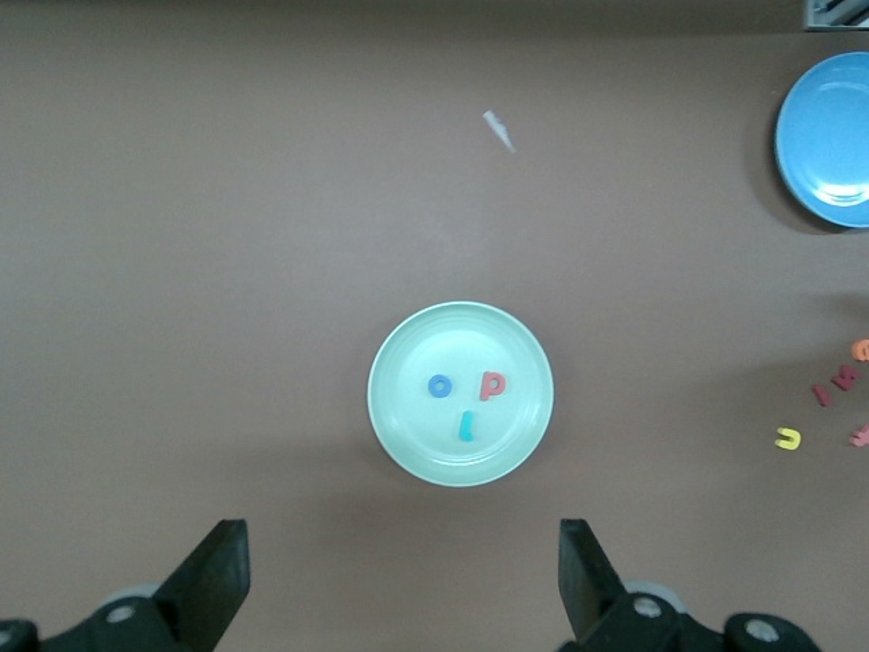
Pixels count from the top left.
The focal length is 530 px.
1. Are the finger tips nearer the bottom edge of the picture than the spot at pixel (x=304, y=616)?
no
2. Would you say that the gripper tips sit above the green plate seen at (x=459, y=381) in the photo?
no
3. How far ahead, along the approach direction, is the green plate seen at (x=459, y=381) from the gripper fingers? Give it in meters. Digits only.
0.42
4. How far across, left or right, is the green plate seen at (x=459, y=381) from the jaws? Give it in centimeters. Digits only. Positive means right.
3
